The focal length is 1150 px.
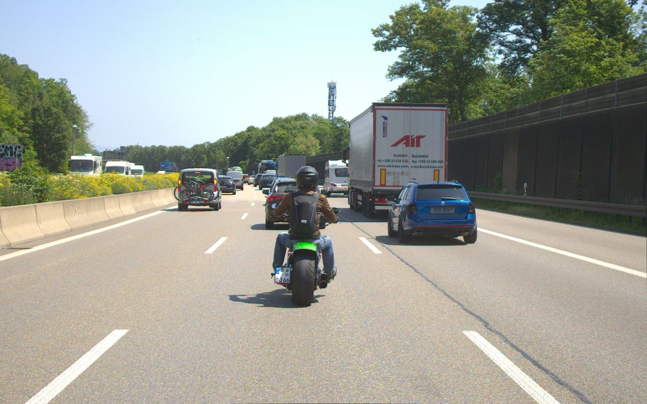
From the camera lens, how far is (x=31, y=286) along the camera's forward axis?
16.0 metres

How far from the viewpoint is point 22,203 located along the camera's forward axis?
29317 millimetres

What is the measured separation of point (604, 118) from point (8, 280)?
31620 mm

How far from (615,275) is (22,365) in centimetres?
1136

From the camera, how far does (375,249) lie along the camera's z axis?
2421 centimetres

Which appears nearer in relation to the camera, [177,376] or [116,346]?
[177,376]

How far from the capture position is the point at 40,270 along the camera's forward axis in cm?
1852

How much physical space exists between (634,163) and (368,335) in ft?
101

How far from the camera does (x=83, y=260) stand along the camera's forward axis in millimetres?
20555

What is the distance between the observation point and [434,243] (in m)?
26.2

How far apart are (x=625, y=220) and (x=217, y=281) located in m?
23.5

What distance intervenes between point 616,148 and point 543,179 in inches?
461

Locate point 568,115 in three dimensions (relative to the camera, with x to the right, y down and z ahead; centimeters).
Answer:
(1070, -353, 5005)

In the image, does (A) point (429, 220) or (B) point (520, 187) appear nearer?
(A) point (429, 220)

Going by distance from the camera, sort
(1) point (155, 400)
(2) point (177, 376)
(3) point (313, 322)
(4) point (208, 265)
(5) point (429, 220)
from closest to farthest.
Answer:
(1) point (155, 400)
(2) point (177, 376)
(3) point (313, 322)
(4) point (208, 265)
(5) point (429, 220)

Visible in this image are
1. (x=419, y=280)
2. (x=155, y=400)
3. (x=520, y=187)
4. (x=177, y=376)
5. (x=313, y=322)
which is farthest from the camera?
(x=520, y=187)

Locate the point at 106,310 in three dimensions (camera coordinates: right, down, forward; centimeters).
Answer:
(-242, 126, 1300)

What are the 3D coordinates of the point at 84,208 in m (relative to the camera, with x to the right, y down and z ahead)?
(-6.70, 0.29, 32.67)

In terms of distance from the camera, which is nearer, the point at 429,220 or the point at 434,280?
the point at 434,280

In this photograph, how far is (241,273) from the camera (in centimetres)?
1813

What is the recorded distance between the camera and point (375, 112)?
43821 millimetres

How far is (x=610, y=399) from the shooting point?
8069 mm

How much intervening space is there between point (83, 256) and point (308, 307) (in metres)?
9.62
